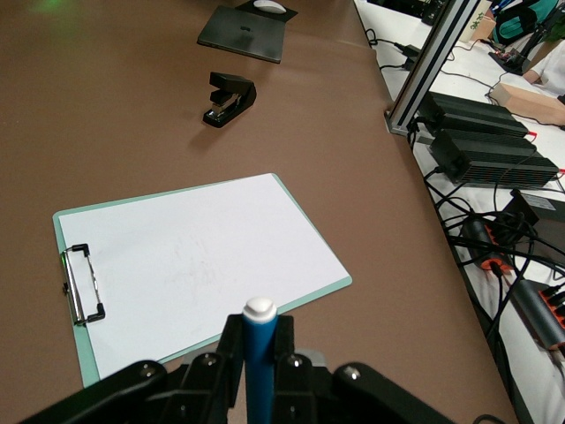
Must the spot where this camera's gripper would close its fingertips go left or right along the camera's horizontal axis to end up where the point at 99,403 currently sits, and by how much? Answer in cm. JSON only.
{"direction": "left", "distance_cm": 4.2}

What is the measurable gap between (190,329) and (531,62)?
185.7 cm

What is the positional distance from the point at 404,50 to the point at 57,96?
1.10 meters

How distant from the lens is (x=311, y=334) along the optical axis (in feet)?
1.24

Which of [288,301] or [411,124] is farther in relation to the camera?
[411,124]

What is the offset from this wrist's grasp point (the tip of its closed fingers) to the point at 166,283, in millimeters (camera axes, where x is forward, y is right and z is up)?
(212, -120, -17)

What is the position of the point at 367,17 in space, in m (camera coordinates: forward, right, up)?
(1.451, 0.355, 0.841)

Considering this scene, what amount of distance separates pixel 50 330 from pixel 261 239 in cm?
24.4

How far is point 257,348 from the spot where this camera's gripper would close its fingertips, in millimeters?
15

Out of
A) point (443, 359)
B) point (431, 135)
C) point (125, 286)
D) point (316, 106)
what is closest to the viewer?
point (125, 286)

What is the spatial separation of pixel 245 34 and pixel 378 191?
24.27 inches

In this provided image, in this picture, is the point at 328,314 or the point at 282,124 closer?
the point at 328,314

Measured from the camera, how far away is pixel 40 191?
16.61 inches

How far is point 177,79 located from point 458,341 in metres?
0.67

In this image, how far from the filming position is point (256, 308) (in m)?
0.14

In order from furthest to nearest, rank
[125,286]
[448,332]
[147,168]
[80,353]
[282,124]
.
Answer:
[282,124]
[147,168]
[448,332]
[125,286]
[80,353]

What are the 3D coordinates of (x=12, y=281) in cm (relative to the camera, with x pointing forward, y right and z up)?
(33.9, -27.2, -6.8)

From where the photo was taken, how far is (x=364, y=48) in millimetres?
1128

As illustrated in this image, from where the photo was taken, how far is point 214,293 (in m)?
0.38

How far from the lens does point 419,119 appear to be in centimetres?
80.2

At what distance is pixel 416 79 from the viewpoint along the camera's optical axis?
0.71 meters

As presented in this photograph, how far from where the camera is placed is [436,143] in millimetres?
738

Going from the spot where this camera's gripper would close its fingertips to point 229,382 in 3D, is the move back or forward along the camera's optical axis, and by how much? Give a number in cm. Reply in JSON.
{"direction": "back", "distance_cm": 4.1}

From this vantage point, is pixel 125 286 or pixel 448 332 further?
pixel 448 332

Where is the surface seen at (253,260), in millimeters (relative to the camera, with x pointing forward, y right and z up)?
(426, -38, -58)

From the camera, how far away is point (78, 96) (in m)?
0.57

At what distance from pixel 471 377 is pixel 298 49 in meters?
0.90
